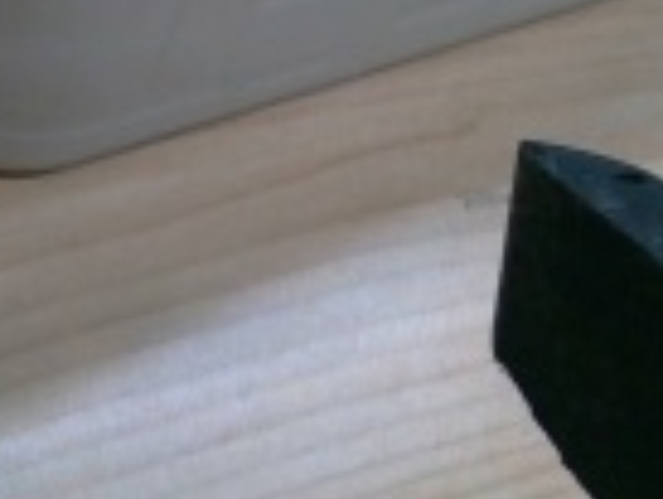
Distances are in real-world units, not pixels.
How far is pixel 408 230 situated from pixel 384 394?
0.132 ft

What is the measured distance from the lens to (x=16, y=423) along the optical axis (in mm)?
169

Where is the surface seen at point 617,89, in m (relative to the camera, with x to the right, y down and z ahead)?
(0.070, -0.041, 0.285)

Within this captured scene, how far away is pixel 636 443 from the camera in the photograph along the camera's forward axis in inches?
3.43

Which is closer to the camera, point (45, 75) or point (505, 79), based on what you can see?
point (45, 75)

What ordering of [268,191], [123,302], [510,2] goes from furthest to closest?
[510,2] > [268,191] > [123,302]

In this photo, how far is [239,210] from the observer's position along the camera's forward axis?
8.36 inches

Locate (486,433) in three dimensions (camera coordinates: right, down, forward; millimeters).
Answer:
(27, 33, 208)

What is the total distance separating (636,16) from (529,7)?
0.050 m

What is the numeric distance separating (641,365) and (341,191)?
144mm

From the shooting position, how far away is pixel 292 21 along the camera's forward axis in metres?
0.198

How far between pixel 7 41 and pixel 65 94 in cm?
1.8

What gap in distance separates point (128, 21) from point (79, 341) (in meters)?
0.057

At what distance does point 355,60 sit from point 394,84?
22mm

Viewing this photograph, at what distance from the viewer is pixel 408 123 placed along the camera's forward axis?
0.808 feet

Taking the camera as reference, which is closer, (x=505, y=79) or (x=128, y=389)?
(x=128, y=389)

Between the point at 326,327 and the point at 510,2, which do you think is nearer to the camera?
the point at 326,327

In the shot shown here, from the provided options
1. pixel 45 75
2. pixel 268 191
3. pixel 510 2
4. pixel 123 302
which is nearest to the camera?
pixel 45 75

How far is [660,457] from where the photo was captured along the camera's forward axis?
85 millimetres

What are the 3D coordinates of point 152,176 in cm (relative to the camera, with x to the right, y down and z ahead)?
(-3.6, -1.4, 20.8)

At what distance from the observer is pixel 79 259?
190mm

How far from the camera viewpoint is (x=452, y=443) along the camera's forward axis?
203mm

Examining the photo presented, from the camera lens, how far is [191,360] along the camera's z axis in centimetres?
18.9
